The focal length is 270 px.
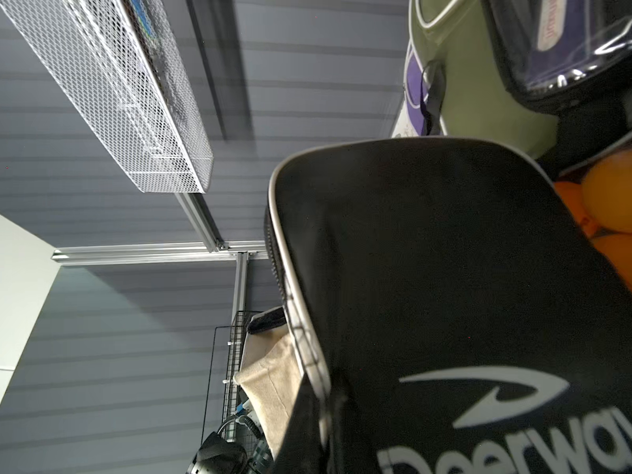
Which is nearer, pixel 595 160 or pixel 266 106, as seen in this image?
pixel 595 160

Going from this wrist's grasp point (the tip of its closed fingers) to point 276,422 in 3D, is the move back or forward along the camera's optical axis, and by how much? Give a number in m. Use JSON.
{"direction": "forward", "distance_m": 0.150}

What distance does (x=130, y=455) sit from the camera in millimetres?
695

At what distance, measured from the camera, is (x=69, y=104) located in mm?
489

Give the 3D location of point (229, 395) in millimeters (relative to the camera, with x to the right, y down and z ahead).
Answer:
(-232, 399, 739)

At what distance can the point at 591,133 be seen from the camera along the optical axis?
0.144 metres

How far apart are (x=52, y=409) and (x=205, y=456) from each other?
24.14 inches

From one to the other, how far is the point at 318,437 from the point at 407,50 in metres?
0.493

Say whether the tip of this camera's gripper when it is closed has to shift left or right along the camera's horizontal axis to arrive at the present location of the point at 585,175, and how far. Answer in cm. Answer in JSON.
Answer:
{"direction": "right", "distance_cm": 14.8}

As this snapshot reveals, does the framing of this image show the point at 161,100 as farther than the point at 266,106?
No

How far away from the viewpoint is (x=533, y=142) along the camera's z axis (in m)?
0.180

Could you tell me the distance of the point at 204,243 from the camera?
0.869m

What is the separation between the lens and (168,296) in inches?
34.65

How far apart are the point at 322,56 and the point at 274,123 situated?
0.479 ft

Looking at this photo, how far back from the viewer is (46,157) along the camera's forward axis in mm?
584

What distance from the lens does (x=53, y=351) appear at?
795mm

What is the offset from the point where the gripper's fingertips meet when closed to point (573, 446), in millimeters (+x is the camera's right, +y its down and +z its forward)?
(88, 22, -3)

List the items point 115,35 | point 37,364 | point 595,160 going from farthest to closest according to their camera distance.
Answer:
1. point 37,364
2. point 115,35
3. point 595,160

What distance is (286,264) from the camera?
0.101 meters

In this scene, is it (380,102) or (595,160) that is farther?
(380,102)

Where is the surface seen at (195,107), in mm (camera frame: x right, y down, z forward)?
(-195, -197, 442)

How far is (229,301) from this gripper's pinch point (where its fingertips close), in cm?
84.7

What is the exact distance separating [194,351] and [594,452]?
0.884 metres

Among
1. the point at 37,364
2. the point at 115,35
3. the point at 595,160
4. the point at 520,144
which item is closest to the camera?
the point at 595,160

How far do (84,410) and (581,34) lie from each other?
108.6 centimetres

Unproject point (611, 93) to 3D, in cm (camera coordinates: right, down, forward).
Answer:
(15.3, -6.9, 12.9)

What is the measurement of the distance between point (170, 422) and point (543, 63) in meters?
0.950
